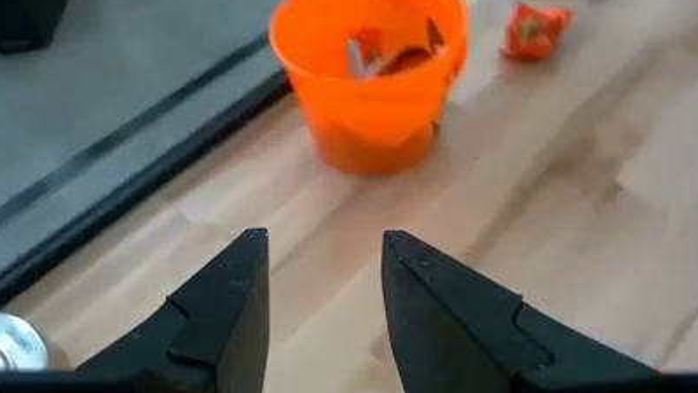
Camera distance of point 255,13? Tell me briefly.
Maybe 213.2 centimetres.
Camera distance of point 541,306? Tell me briefly.
Maybe 39.3 centimetres.
Camera distance of point 674,268? Tell me briefly.
Maybe 40.3 centimetres.
Camera distance of point 349,199? Tell me briefly.
Maybe 46.0 centimetres.
Camera distance of point 402,60? Tell me briefly.
Maybe 46.8 centimetres.
Camera distance of point 0,4? Tell me briefly.
Maybe 192.9 centimetres.
distance from camera to point 0,20? Tell me briefly.
Looks like 197.7 centimetres.
